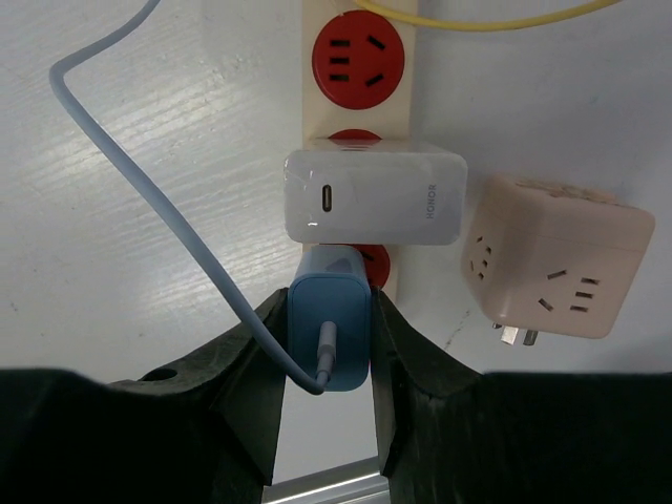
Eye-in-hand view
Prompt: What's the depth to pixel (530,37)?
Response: Approximately 18.7 centimetres

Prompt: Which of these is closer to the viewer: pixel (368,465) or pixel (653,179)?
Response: Pixel (653,179)

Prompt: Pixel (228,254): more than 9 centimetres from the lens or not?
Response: Yes

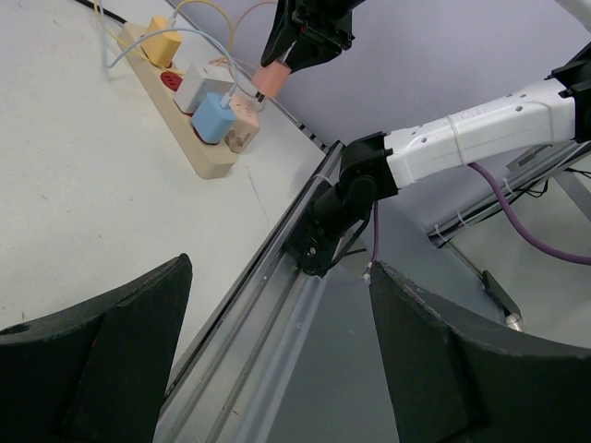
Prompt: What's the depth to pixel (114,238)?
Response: Approximately 33.4 centimetres

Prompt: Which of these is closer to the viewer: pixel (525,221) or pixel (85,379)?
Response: Pixel (85,379)

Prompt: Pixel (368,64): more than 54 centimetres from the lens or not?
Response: Yes

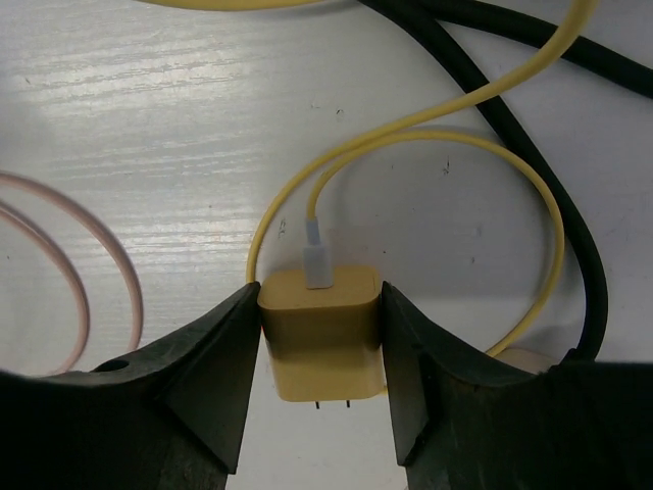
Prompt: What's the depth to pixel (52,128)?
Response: Approximately 13.6 centimetres

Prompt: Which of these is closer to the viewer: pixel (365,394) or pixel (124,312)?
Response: Pixel (365,394)

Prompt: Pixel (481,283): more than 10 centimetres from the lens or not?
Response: Yes

